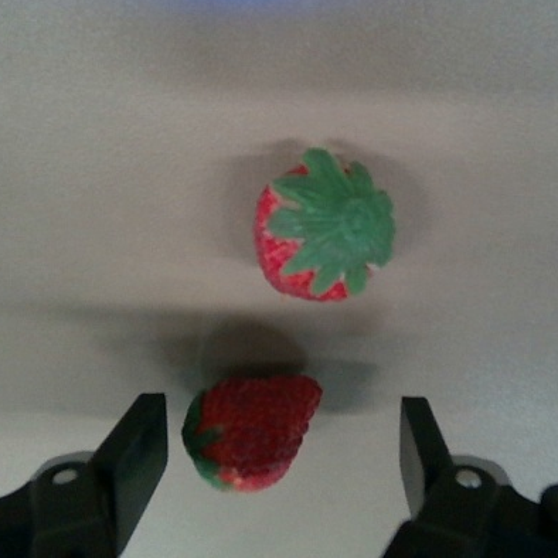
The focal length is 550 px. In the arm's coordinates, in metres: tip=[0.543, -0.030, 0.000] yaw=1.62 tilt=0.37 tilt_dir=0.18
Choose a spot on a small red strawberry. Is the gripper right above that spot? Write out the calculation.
Small red strawberry: at (245, 424)
Spot straight below the gripper: (287, 419)
Error right in the picture ≈ -0.010 m
Error up in the picture ≈ 0.014 m
Picture right, in the arm's axes = (cos(yaw), sin(yaw)) = (cos(1.62), sin(1.62)) = (-0.049, 0.999)
Picture up, in the arm's axes = (-sin(yaw), cos(yaw)) = (-0.999, -0.049)
Move = error right × picture right + error up × picture up = -0.010 × (-0.049, 0.999) + 0.014 × (-0.999, -0.049) = (-0.013, -0.011) m
Goal = tip + move = (0.543, -0.030) + (-0.013, -0.011) = (0.530, -0.041) m
Length of the move = √((-0.013)² + (-0.011)²) = 0.017 m
Lined up (within 0.02 m)? 0.017 < 0.02, so yes
